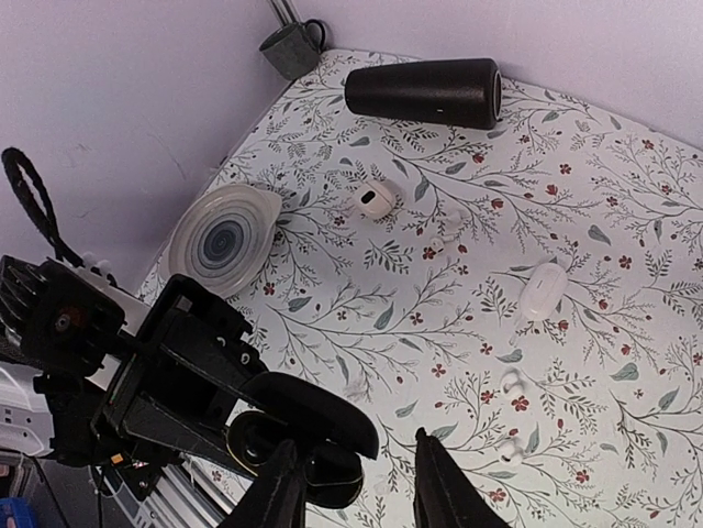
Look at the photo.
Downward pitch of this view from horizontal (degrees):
60
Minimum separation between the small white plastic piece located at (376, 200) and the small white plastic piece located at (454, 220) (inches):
2.6
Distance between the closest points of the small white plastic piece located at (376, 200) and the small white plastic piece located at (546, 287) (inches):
7.3
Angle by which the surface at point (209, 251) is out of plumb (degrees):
89
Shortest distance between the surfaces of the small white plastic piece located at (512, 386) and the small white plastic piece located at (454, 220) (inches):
6.6
